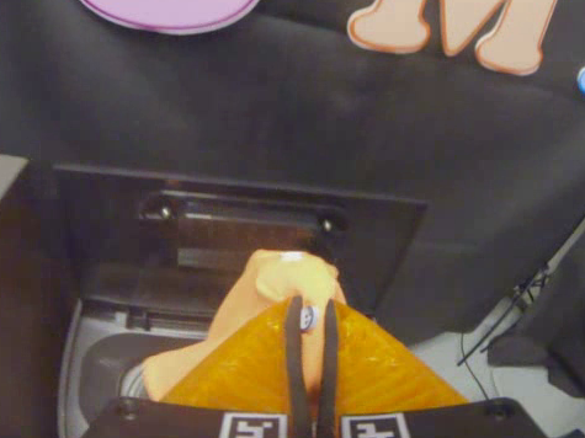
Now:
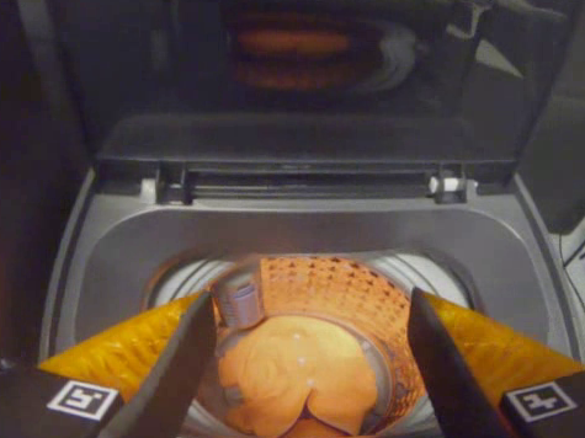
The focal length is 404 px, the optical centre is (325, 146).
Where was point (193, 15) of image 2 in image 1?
[156, 235]
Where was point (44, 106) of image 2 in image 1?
[54, 266]
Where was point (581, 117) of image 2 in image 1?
[463, 251]
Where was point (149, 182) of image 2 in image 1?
[121, 314]
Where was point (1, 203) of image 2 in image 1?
[36, 332]
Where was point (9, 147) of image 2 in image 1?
[39, 298]
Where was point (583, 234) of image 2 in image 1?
[483, 331]
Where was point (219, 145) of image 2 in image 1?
[169, 298]
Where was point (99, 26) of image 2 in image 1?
[96, 228]
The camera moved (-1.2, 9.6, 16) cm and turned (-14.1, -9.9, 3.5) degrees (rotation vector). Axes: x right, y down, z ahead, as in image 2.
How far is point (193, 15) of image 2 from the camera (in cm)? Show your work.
In image 1: (156, 235)
Lens distortion: too large to triangulate
Estimated depth ~ 21.3 cm
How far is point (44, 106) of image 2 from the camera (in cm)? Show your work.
In image 1: (54, 266)
Lens distortion: too large to triangulate
Estimated depth ~ 22.7 cm
